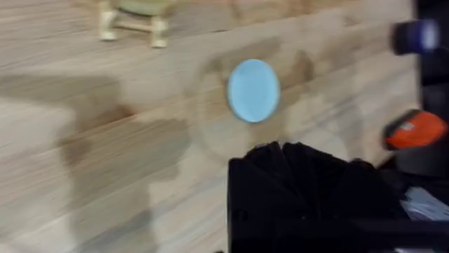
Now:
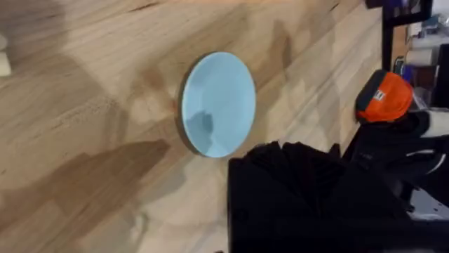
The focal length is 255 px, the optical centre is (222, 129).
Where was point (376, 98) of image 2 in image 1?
[404, 128]
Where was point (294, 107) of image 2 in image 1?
[312, 111]
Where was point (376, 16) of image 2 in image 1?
[408, 63]
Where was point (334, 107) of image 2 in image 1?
[356, 126]
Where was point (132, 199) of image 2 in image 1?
[195, 124]
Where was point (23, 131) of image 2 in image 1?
[160, 73]
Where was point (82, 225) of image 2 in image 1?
[171, 125]
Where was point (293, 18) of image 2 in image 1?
[314, 51]
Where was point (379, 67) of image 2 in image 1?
[415, 107]
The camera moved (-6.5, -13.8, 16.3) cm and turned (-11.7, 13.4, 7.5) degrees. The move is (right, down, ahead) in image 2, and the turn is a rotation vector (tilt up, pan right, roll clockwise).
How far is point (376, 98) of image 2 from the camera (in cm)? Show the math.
Match in image 1: (404, 128)
Lens distortion: small
With the camera's turn undone = (404, 128) rotated by (11.7, -13.4, -7.5) degrees = (325, 60)
Disparity in x = 325 - 376 = -51 px
Pixels from centre = 325 - 222 = 103 px
Depth = (focal length · move right - pixels from centre · move ahead) / disparity = (255 · (-6.5) - 103 · 16.3) / (-51) = (-1657.5 - 1678.9) / (-51) = -3336.4 / (-51) = 65.4 cm
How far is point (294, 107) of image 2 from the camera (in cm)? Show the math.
Match in image 1: (312, 111)
Lens distortion: small
With the camera's turn undone = (312, 111) rotated by (11.7, -13.4, -7.5) degrees = (245, 52)
Disparity in y = 52 - 107 = -55 px
Pixels from centre = 52 - 129 = -77 px
Depth = (focal length · move down - pixels from centre · move ahead) / disparity = (255 · (-13.8) - (-77) · 16.3) / (-55) = (-3519 - (-1255.1)) / (-55) = -2263.9 / (-55) = 41.2 cm
